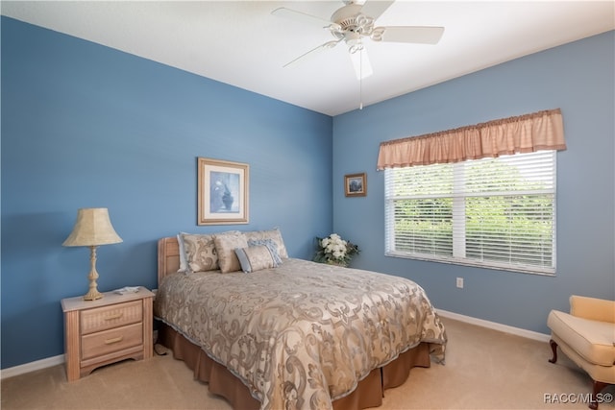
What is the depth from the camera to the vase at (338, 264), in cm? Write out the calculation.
Edges: (326, 262), (347, 265)
Physical size parallel to the image plane ≈ 30.8 cm
Size in pixels = √((347 − 326)² + (265 − 262)²) = 21 px
Focal length ≈ 300 px
Distance from the camera = focal length × physical size ÷ size in pixels = 300 × 30.8 ÷ 21 = 440.0 cm
